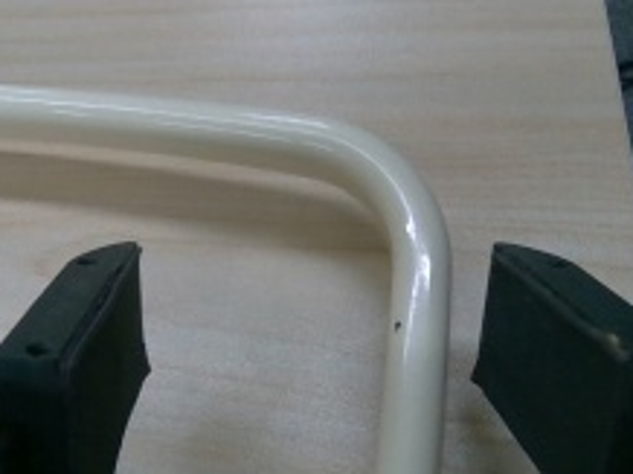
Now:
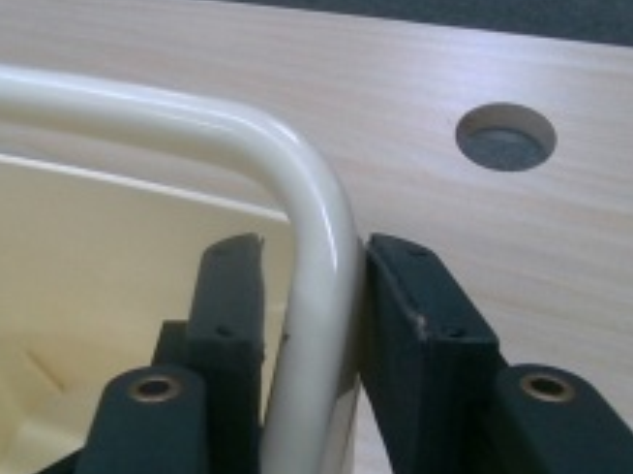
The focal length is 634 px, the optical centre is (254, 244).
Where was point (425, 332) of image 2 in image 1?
on the gripper
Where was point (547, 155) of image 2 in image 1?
out of view
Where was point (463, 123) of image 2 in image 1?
out of view
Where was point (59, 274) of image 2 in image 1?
out of view
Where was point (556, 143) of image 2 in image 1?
out of view
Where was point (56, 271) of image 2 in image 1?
out of view
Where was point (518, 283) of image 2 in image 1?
out of view
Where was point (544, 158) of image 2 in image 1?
out of view
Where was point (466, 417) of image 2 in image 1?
on the gripper
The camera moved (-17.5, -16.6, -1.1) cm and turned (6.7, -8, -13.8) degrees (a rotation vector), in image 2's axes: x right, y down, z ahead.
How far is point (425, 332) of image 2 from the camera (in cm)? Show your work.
Same point in image 1: it moves with the camera, so can't triangulate
Depth by eye ≈ 7.3 cm
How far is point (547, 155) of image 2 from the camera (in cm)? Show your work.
Same point in image 1: out of view, so can't triangulate
Depth by eye ≈ 32.3 cm
